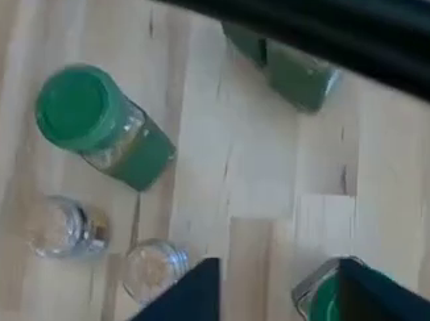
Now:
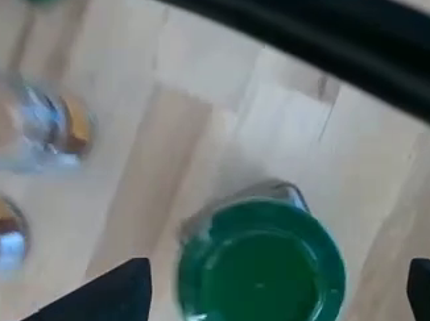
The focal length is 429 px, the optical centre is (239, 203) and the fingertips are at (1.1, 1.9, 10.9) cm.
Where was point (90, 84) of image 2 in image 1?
[188, 228]
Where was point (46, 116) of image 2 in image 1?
[180, 260]
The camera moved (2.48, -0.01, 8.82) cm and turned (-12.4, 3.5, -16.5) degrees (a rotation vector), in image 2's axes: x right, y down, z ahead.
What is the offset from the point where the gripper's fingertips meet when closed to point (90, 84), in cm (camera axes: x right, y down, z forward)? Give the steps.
Match in image 1: (188, 228)
Lens distortion: small
With the camera's turn undone = (188, 228) rotated by (12.4, -3.5, 16.5) degrees = (169, 116)
Disparity in x = 169 - 90 = 79 px
Pixels from centre = 169 - 239 = -70 px
Depth = (focal length * move right - pixels from centre * move ahead) / disparity = (429 * 2.48 - (-70) * 8.82) / 79 = (1063.92 - (-617.4)) / 79 = 1681.32 / 79 = 21.3 cm
Right of the camera = (x - centre x) * depth / focal length = (90 - 239) * 21.3 / 429 = -7.4 cm
Down from the camera = (y - centre y) * depth / focal length = (84 - 203) * 21.3 / 429 = -5.9 cm
From the fingertips = (right, down, depth) - fingertips = (-7.4, -5.9, 21.3) - (1.1, 1.9, 10.9) = (-8.5, -7.8, 10.4) cm
Would closing now pinch that exact spot? no
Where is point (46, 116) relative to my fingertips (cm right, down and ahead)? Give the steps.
Match in image 1: (180, 260)
Lens distortion: small
With the camera's turn undone = (180, 260) rotated by (12.4, -3.5, 16.5) degrees = (153, 145)
Disparity in x = 153 - 46 = 107 px
Pixels from centre = 153 - 239 = -86 px
Depth = (focal length * move right - pixels from centre * move ahead) / disparity = (429 * 2.48 - (-86) * 8.82) / 107 = (1063.92 - (-758.52)) / 107 = 1822.44 / 107 = 17.0 cm
Right of the camera = (x - centre x) * depth / focal length = (46 - 239) * 17.0 / 429 = -7.6 cm
Down from the camera = (y - centre y) * depth / focal length = (116 - 203) * 17.0 / 429 = -3.4 cm
From the fingertips = (right, down, depth) - fingertips = (-7.6, -3.4, 17.0) - (1.1, 1.9, 10.9) = (-8.7, -5.3, 6.1) cm
Would closing now pinch that exact spot? no
